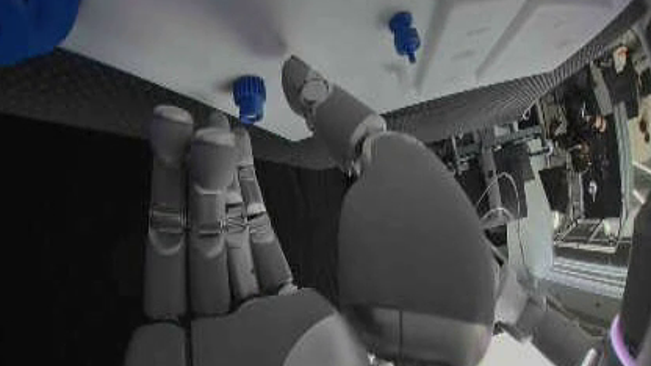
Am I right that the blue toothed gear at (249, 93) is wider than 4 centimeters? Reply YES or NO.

NO.

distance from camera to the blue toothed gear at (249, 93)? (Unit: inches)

About 4.9 inches.

